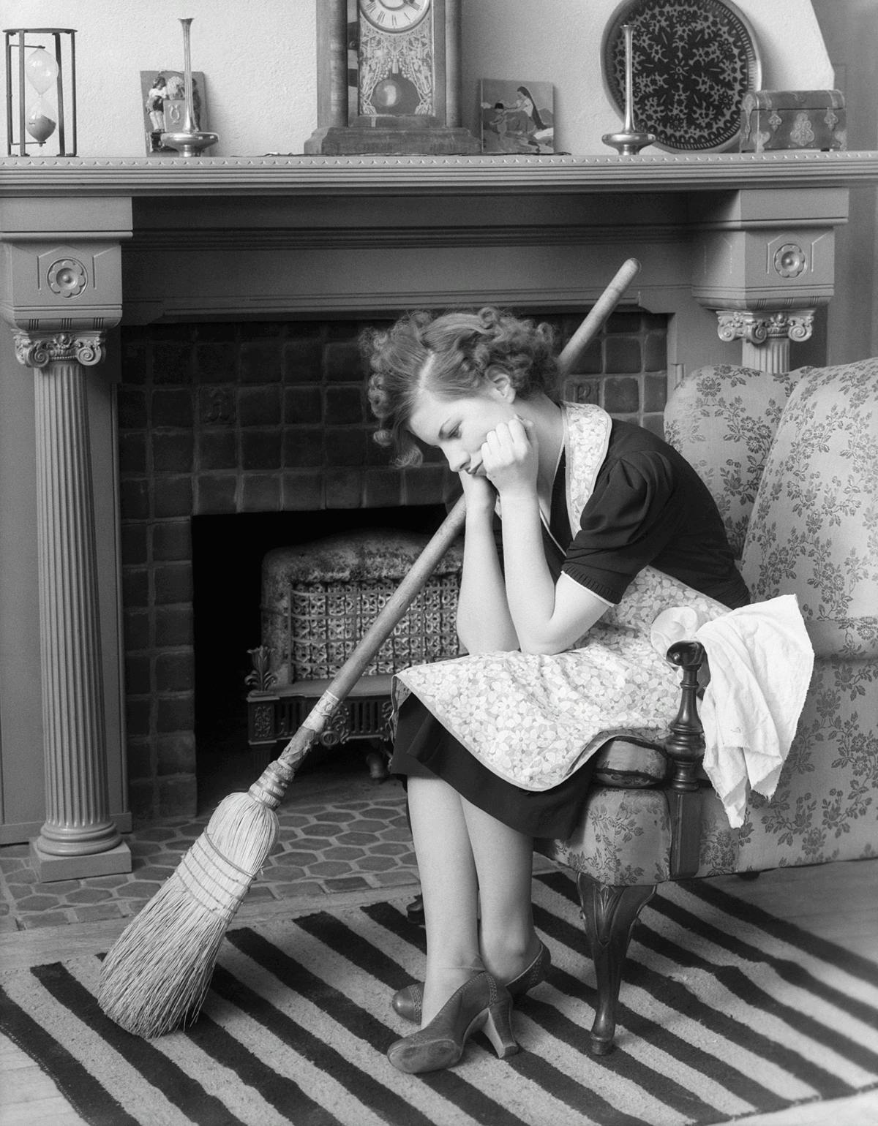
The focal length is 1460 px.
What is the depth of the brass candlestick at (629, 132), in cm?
272.5
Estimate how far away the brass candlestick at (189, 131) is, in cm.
251.8
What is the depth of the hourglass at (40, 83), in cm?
246.1
